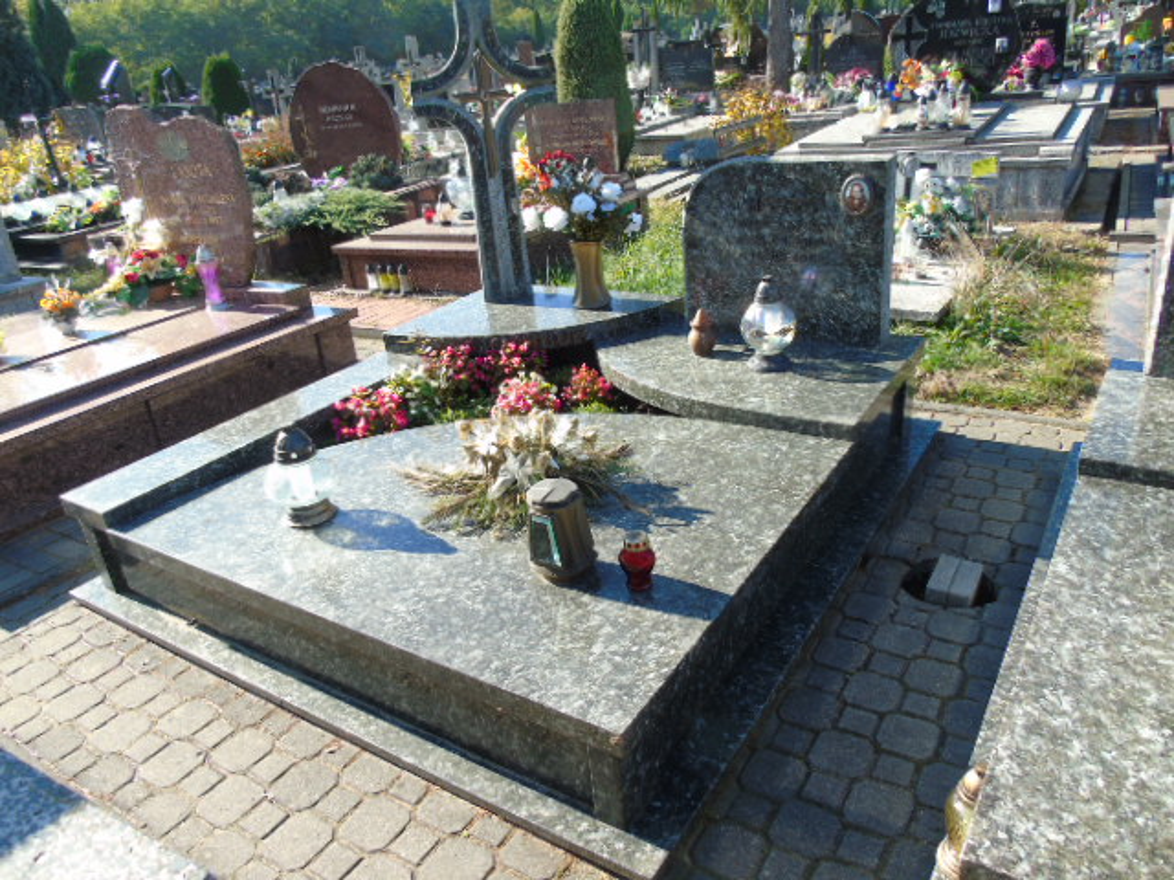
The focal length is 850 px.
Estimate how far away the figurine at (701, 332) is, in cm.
320.9
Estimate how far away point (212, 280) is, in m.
4.26
